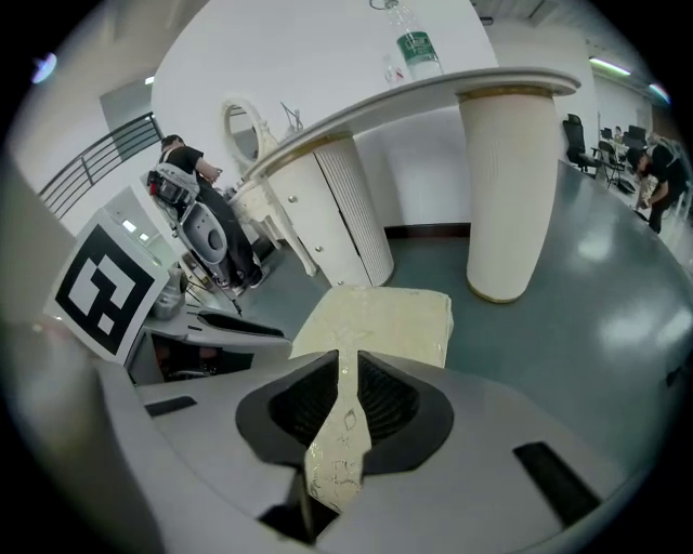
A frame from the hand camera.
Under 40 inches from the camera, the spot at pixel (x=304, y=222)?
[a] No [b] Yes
b
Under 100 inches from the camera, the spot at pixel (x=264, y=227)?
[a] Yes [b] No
a
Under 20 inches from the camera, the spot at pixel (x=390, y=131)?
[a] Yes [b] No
b
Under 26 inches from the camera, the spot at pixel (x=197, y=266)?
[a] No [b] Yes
a
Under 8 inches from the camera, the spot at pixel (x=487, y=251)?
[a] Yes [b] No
b
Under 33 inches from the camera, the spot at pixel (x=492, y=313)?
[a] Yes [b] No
a
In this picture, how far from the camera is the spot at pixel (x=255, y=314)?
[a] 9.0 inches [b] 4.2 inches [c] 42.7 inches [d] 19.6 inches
c
